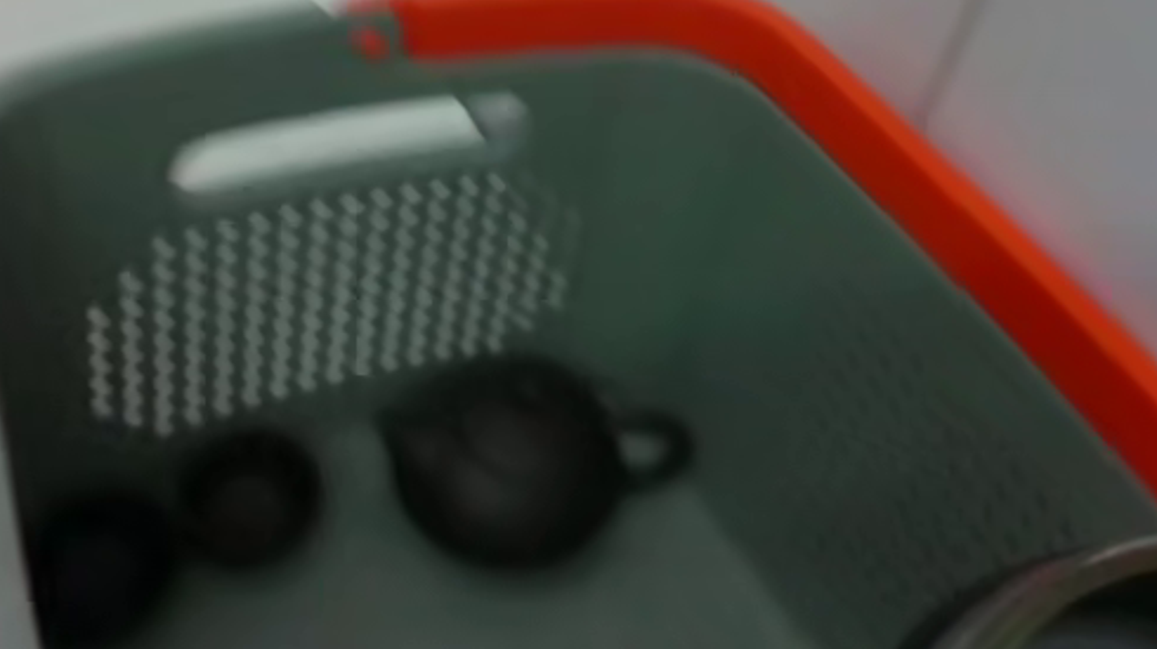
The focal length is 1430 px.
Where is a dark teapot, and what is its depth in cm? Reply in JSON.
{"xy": [511, 466], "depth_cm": 46.6}
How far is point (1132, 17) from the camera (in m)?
0.35
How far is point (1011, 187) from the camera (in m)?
0.40
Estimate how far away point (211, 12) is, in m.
0.70
